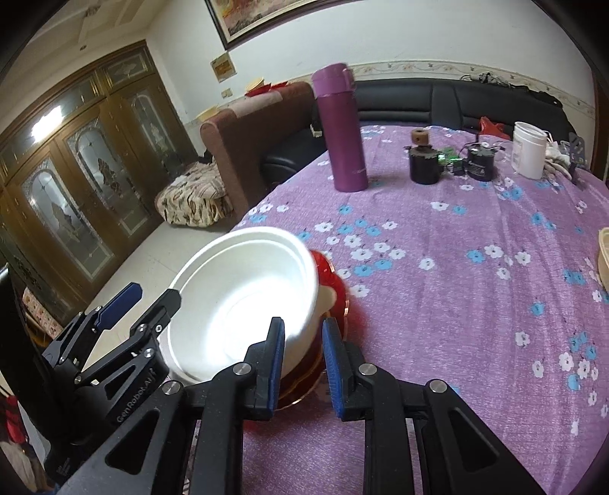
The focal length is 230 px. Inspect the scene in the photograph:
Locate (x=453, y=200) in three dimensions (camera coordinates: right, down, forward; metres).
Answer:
(0.247, -0.102, 0.311)

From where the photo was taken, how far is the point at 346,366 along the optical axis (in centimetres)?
7.9

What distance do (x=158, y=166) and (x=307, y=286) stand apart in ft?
10.98

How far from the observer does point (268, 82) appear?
1.69 meters

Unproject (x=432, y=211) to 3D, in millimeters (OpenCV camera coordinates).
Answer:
(199, -77, 307)

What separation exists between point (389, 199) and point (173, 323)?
0.34m

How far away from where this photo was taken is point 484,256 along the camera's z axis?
22.6 centimetres

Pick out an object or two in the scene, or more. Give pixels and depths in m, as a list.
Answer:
- bowl (244, 304): 0.210 m

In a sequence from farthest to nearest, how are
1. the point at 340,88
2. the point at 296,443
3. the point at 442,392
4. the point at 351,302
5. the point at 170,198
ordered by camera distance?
the point at 170,198 > the point at 340,88 > the point at 351,302 > the point at 296,443 > the point at 442,392

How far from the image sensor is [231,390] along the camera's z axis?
0.07 metres

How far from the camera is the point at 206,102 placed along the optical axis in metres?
2.20

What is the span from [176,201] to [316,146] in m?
1.47

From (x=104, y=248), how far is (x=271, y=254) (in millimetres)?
3109

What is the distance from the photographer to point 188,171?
243.8 cm

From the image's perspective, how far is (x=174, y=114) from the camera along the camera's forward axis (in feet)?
7.93

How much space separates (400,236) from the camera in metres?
0.29

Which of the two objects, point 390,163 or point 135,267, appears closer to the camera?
point 390,163

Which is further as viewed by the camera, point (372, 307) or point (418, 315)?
point (372, 307)
